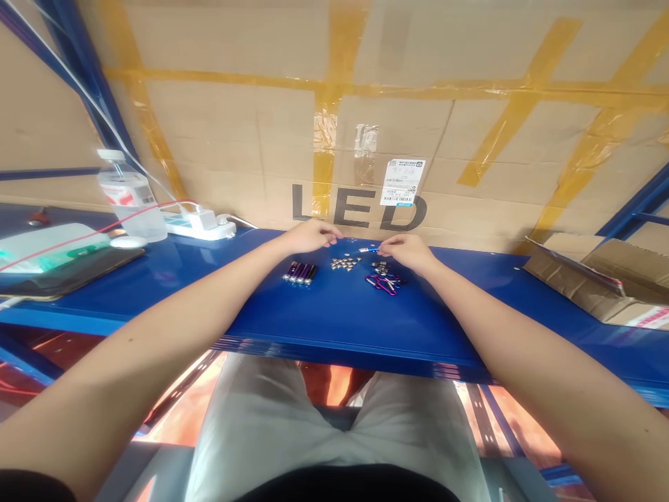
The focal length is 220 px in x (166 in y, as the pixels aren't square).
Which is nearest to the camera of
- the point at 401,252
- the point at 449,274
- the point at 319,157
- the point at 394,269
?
the point at 449,274

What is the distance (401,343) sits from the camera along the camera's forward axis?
0.275 meters

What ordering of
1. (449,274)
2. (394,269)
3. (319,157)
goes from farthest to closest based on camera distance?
1. (319,157)
2. (394,269)
3. (449,274)

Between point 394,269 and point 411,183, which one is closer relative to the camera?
point 394,269

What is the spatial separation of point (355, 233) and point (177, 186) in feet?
1.571

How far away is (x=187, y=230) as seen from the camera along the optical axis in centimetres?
50.4

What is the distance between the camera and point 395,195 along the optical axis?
51.0 cm

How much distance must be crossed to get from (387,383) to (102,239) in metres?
0.707

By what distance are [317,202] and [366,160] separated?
168 millimetres

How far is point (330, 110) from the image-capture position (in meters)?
0.416

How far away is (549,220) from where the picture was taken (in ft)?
1.668

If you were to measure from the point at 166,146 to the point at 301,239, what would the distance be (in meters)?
0.454

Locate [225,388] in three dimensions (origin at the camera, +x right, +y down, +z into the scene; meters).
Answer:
(-0.214, 0.356, 0.430)

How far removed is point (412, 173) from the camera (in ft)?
1.548

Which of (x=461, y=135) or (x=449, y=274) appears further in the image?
(x=461, y=135)

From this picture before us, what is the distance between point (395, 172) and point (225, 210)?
446mm

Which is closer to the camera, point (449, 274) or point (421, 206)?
point (449, 274)

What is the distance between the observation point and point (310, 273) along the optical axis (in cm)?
38.5

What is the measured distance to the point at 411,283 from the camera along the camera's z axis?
0.388m

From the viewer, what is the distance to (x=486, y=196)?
0.493m

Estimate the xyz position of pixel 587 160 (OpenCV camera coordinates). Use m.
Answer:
(0.482, -0.227, 0.413)

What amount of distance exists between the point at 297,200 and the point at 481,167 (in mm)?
414

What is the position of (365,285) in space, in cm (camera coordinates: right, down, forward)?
(5.5, 7.8, 37.9)
